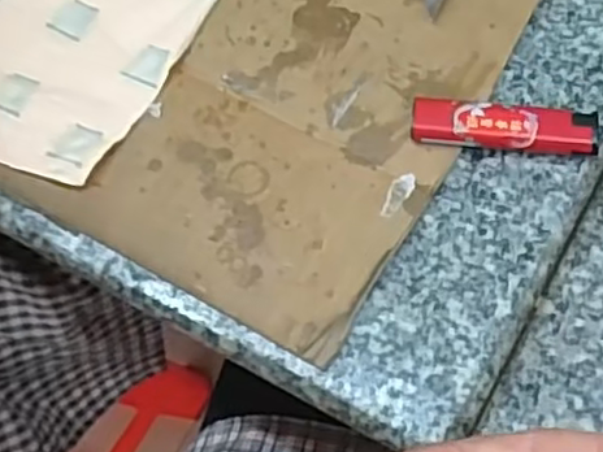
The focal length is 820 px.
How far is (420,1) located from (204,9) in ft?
0.314

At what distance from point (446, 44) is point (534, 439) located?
0.178 meters

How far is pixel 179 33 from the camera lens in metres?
0.374

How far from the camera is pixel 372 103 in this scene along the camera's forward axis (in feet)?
1.128

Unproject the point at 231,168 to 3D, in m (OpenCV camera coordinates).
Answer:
(-0.026, -0.024, 0.345)

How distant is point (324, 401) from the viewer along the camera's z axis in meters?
0.309

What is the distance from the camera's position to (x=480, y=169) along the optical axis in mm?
330

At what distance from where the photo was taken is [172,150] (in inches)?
13.86

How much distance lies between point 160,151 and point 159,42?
2.10 inches

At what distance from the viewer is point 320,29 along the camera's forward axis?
1.186ft

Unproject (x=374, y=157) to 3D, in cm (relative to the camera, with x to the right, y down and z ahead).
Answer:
(3.1, -2.8, 33.6)

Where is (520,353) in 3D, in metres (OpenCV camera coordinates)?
(0.083, 0.048, 0.302)

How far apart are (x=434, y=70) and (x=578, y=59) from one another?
2.51 inches

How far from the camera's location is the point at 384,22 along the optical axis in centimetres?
35.7

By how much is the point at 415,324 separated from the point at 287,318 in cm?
4.8

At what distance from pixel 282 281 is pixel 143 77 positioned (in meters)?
0.113

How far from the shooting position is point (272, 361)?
31.8 centimetres

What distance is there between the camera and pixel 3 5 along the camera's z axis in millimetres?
399
